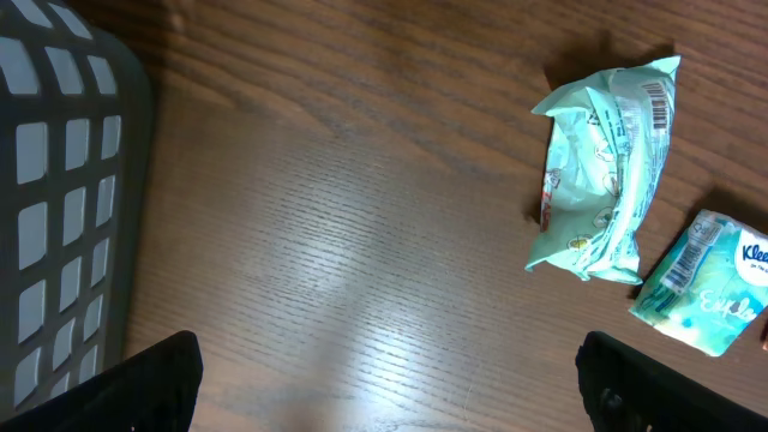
Measured at the fingertips, my distance to the grey basket @ (60,191) is 15.8 centimeters.
Compared with the fingertips, the tissue pack @ (705,286) sits off to the side by 17.6 centimeters right.
Moving straight along its axis, the tool tip reaches the level of the tissue pack @ (705,286) after 10.4 centimeters.
